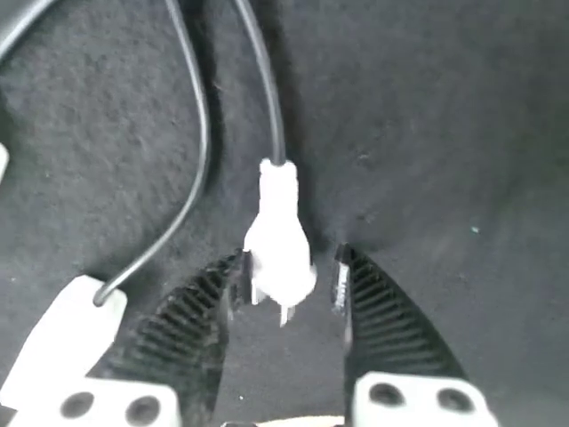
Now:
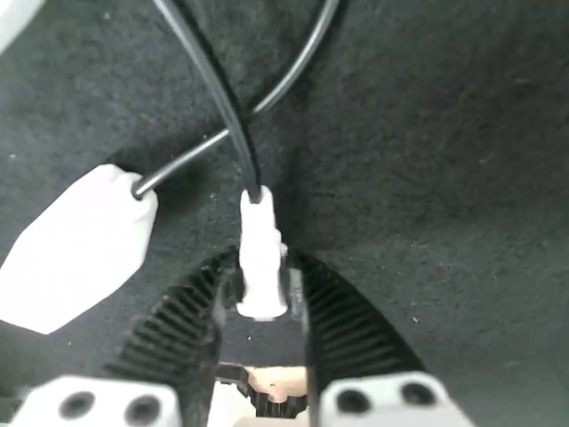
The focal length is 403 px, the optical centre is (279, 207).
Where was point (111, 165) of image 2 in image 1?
[84, 276]
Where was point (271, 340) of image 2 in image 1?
[262, 394]
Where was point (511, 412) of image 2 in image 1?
out of view
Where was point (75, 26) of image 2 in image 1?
[29, 186]
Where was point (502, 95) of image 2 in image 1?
[361, 170]
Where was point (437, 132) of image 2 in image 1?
[323, 206]
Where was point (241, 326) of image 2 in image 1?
[231, 386]
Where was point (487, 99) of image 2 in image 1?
[350, 174]
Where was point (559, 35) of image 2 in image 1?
[385, 119]
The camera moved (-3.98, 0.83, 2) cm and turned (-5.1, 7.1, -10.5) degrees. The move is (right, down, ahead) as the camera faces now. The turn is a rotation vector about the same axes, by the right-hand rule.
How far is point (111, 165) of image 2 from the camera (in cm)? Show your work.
In image 1: (84, 276)
Lens distortion: small
Corrected for the turn = (84, 276) rotated by (5.1, -7.1, 10.5) degrees = (13, 200)
Disparity in x = 13 - 111 = -98 px
Pixels from centre = 13 - 279 = -266 px
Depth = (focal length * move right - pixels from centre * move ahead) / disparity = (403 * (-3.98) - (-266) * 2) / (-98) = (-1603.94 - (-532)) / (-98) = -1071.94 / (-98) = 10.9 cm
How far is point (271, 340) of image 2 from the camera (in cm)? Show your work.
In image 1: (262, 394)
Lens distortion: small
Corrected for the turn = (262, 394) rotated by (5.1, -7.1, 10.5) degrees = (183, 345)
Disparity in x = 183 - 271 = -88 px
Pixels from centre = 183 - 279 = -96 px
Depth = (focal length * move right - pixels from centre * move ahead) / disparity = (403 * (-3.98) - (-96) * 2) / (-88) = (-1603.94 - (-192)) / (-88) = -1411.94 / (-88) = 16.0 cm
